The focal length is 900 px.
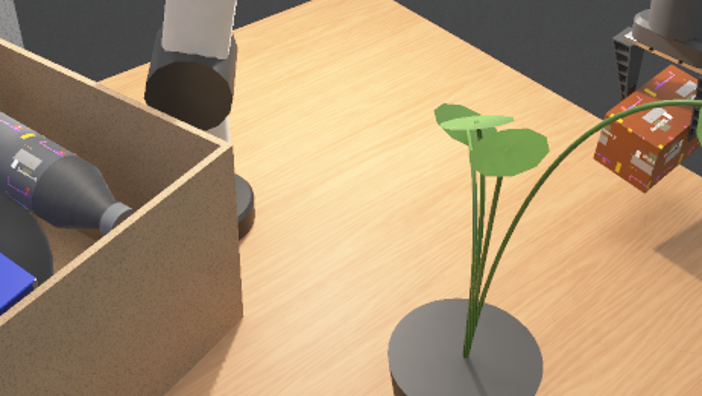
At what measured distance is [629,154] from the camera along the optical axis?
937 millimetres

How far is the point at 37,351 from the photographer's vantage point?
659 millimetres

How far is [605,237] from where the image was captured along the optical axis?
102.5cm

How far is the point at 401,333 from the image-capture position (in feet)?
2.490

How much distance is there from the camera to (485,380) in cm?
72.5

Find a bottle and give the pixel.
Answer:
(32, 170)

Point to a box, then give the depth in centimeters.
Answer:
(651, 131), 91.6 centimeters

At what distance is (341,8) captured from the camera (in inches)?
55.06

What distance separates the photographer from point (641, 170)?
93.5 centimetres

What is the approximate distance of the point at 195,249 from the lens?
788 millimetres
